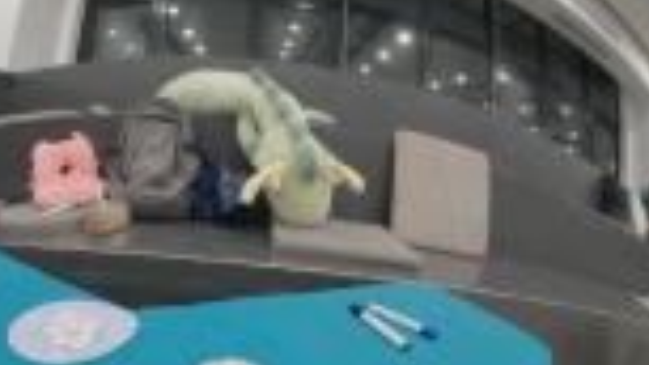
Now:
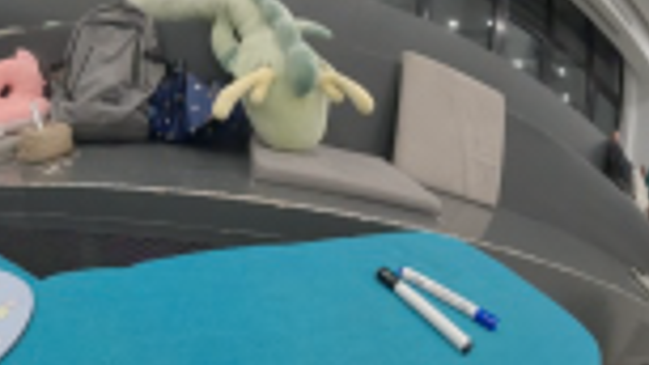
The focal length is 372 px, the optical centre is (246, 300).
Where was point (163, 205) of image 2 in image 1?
[206, 271]
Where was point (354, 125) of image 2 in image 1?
[355, 200]
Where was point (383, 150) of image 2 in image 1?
[382, 218]
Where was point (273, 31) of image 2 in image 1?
[285, 128]
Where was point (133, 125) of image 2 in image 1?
[177, 206]
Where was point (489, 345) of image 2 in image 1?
[430, 353]
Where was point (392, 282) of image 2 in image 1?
[359, 312]
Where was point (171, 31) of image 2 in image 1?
[203, 123]
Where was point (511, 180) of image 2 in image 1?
[500, 231]
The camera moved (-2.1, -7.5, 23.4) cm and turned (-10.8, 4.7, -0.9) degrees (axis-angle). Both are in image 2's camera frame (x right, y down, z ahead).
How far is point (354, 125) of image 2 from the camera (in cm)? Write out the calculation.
In image 1: (355, 200)
Lens distortion: too large to triangulate
Depth ≈ 110.3 cm
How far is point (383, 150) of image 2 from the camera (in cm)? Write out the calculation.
In image 1: (382, 218)
Lens distortion: too large to triangulate
Depth ≈ 115.1 cm
